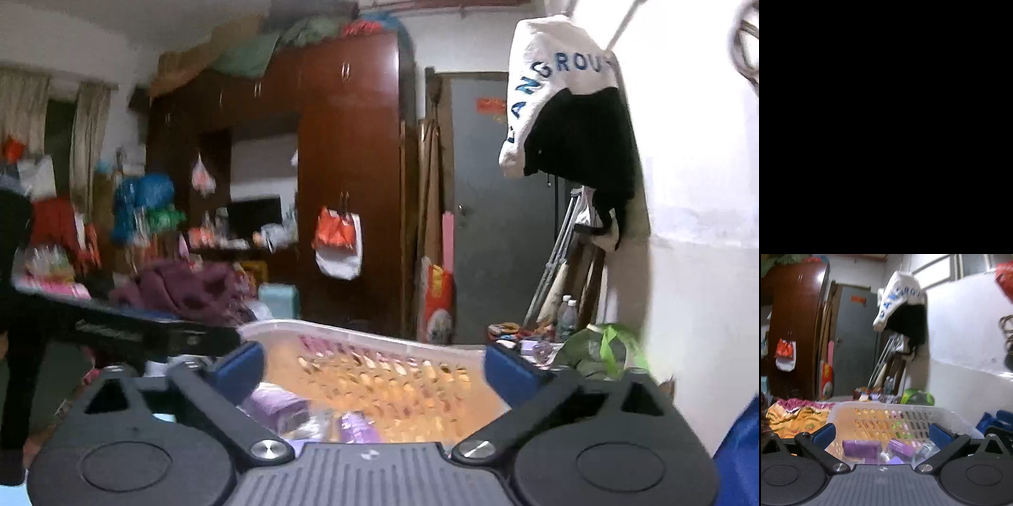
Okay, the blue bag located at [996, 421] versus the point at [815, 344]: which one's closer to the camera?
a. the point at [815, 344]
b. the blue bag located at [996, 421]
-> b. the blue bag located at [996, 421]
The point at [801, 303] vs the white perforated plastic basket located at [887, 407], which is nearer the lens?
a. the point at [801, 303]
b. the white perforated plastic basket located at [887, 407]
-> b. the white perforated plastic basket located at [887, 407]
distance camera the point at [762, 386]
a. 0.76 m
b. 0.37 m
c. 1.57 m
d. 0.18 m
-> c. 1.57 m
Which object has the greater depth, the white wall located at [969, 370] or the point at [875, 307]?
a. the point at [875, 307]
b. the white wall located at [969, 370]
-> a. the point at [875, 307]
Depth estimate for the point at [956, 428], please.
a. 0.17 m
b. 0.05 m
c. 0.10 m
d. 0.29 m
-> d. 0.29 m
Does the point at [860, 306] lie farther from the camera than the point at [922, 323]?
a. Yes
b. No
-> a. Yes
